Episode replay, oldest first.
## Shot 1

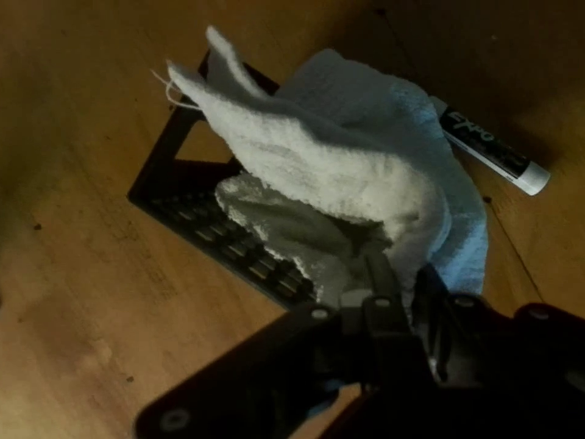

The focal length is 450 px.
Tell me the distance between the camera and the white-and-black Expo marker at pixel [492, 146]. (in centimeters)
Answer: 28.3
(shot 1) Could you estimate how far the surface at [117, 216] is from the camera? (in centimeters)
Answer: 35.1
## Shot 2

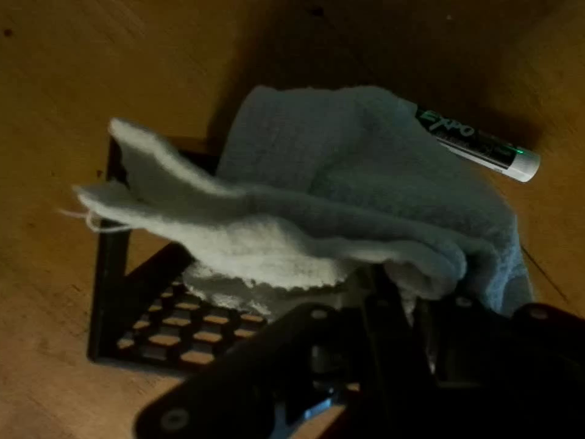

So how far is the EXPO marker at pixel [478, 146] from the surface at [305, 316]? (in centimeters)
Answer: 18.8
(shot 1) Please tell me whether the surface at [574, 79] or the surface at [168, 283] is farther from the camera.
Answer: surface at [168, 283]
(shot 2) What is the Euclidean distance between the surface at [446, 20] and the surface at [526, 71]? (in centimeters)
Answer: 5.8
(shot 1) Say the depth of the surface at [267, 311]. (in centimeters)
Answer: 33.8
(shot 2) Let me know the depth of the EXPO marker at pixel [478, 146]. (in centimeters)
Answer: 25.5
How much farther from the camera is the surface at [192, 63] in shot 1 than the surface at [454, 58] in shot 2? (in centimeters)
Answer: 6.6
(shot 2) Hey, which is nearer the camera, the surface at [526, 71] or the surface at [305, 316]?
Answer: surface at [305, 316]
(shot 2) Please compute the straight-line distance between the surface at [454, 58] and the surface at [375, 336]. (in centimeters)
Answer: 21.6
